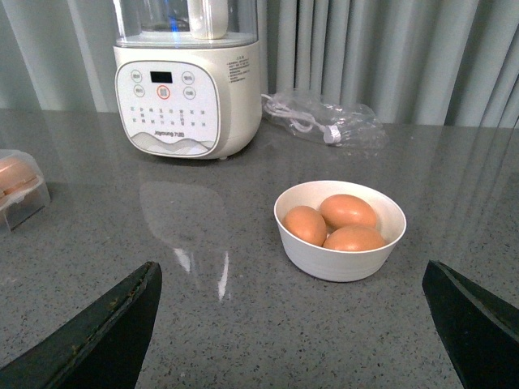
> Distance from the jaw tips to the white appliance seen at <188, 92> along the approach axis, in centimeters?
Around 35.6 cm to go.
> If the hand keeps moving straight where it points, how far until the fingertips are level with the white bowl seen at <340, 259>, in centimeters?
Roughly 12.1 cm ahead of the tips.
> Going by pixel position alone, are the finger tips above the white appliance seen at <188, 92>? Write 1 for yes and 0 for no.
0.
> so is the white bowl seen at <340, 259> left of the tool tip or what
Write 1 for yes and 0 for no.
0
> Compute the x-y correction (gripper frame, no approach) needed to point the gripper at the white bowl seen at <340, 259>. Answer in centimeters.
Go 5.5 cm to the right and 10.0 cm down.
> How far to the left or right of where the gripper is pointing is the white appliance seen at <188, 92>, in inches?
I'd say 4.0 in to the left.
